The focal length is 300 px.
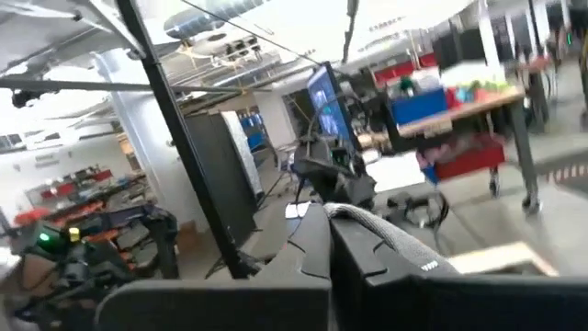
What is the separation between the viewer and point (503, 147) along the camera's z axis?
2.88 metres

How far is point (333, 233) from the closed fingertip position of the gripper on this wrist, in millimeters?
24

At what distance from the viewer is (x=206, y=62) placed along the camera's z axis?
4663mm

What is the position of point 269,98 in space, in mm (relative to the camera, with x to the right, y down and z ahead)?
(-483, -1160, 5029)

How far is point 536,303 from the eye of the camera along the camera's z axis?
0.114 feet

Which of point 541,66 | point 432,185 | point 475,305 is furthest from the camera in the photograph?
point 541,66

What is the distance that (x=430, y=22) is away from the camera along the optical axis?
13.918 ft

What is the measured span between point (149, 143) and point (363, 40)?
10.819 feet

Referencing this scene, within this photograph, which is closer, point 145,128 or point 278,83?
point 145,128

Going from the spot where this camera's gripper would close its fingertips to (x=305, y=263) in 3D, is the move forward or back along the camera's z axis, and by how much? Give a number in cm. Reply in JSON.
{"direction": "back", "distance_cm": 4.5}

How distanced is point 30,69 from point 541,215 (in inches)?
187.55

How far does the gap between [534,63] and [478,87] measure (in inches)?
96.33

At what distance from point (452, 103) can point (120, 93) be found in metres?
3.33

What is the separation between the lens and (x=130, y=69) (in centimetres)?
326.1

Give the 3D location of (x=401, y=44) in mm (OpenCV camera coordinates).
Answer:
(1531, -1834, 4420)

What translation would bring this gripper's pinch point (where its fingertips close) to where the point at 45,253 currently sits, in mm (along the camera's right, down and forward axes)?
(-464, 135, 419)

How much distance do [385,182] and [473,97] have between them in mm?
1749

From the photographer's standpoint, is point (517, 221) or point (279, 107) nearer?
point (517, 221)

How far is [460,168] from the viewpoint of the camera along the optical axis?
108.28 inches

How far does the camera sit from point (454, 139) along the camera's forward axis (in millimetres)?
2880

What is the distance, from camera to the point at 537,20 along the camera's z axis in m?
3.96

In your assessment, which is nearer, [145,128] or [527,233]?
[527,233]

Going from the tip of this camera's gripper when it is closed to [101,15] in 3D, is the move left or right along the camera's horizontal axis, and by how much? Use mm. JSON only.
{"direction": "left", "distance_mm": 348}

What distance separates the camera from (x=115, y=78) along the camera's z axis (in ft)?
10.38

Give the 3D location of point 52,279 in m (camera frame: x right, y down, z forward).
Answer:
(-0.434, 0.197, 0.520)

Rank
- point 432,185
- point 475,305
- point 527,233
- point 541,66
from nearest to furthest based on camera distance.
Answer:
1. point 475,305
2. point 432,185
3. point 527,233
4. point 541,66

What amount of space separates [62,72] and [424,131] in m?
3.65
